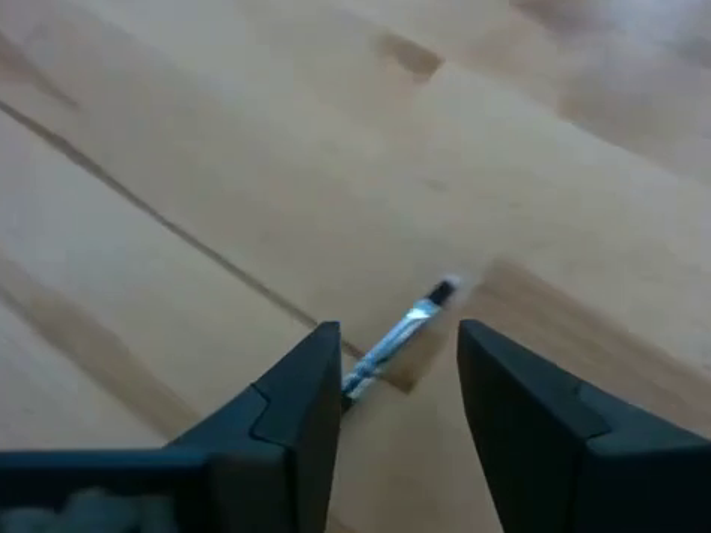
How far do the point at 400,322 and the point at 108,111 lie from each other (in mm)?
110

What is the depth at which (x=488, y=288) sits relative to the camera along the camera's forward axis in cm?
12.3

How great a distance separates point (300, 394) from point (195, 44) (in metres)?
0.127

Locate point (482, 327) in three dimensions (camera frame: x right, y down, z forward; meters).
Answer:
(0.027, 0.013, 0.102)

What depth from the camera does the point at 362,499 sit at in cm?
11.4

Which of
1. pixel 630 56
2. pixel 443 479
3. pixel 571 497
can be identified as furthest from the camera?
pixel 630 56

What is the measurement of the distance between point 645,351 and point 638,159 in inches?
1.98

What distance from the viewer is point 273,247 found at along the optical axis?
0.433 ft

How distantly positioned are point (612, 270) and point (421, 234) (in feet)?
0.159

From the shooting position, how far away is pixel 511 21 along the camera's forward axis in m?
0.142

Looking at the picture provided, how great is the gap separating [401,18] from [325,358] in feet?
0.368

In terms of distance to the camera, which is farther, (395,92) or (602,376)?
(395,92)

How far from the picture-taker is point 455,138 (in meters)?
0.134

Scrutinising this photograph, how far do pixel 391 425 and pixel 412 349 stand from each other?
1.9 cm

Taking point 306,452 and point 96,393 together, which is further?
point 96,393

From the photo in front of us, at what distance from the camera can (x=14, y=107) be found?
0.505 feet

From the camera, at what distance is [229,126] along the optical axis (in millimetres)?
143

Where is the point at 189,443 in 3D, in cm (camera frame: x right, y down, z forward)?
(-2.0, 2.1, 5.9)

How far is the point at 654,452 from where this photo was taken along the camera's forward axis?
48 millimetres

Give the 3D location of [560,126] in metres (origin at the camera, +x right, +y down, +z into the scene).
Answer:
(0.056, -0.038, 0.132)

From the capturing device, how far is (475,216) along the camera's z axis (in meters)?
0.128

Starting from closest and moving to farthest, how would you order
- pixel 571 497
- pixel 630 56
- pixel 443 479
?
pixel 571 497
pixel 443 479
pixel 630 56

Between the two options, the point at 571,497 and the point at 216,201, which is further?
the point at 216,201
